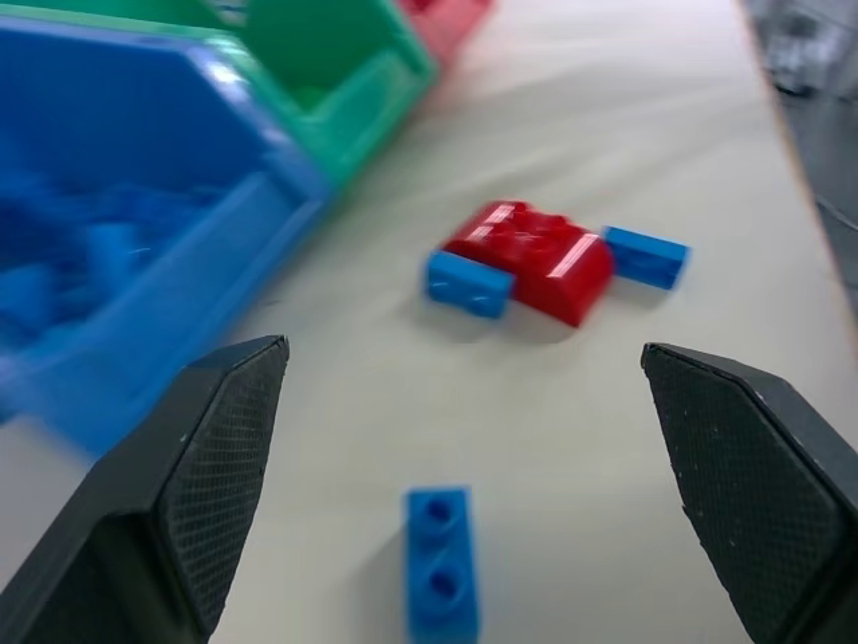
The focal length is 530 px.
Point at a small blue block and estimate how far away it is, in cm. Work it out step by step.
Location: (460, 282)
Endpoints: (426, 271), (507, 299)
Size in the image = √((507 - 426)² + (299 - 271)²) = 86 px
True size ≈ 3.1 cm
Depth = focal length × true size / size in the image = 530 × 3.1 / 86 = 19.1 cm
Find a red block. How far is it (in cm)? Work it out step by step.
Location: (561, 264)
Endpoints: (469, 220), (602, 292)
Size in the image = √((602 - 469)² + (292 - 220)²) = 151 px
True size ≈ 5.7 cm
Depth = focal length × true size / size in the image = 530 × 5.7 / 151 = 20.0 cm
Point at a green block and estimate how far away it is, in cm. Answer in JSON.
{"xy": [346, 87], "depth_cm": 22.6}
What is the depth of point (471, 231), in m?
0.201
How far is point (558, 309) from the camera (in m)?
0.187
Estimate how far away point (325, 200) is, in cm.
19.8
